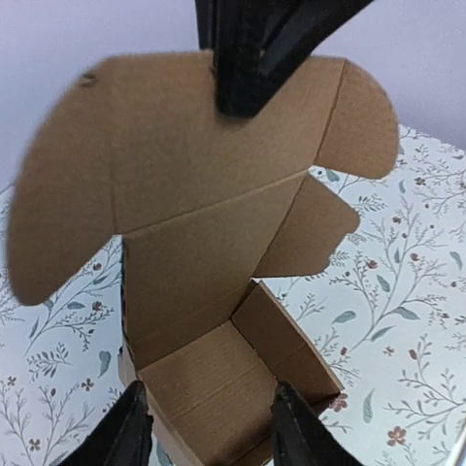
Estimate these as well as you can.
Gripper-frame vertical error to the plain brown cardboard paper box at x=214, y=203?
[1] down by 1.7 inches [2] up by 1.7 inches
2

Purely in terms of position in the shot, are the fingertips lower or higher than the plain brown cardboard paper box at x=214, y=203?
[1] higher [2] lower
2

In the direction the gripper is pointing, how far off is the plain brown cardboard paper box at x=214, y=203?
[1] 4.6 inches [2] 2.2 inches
2

